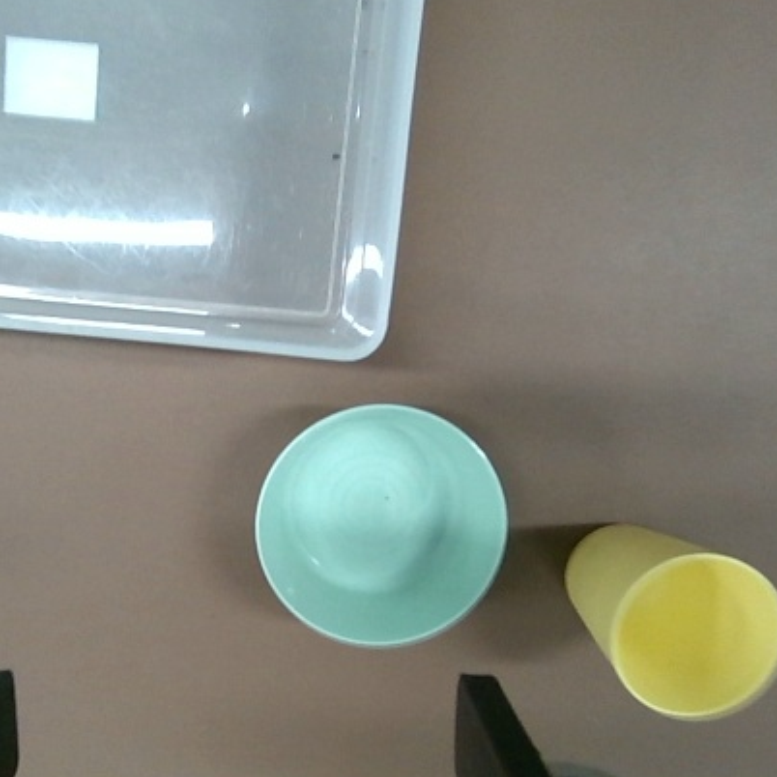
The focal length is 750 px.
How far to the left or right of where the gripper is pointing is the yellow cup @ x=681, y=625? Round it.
Right: 20 centimetres
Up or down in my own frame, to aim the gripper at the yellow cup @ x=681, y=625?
Down
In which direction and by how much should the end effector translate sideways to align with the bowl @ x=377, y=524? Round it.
Right: 6 centimetres
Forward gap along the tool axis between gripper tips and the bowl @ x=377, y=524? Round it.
24 centimetres
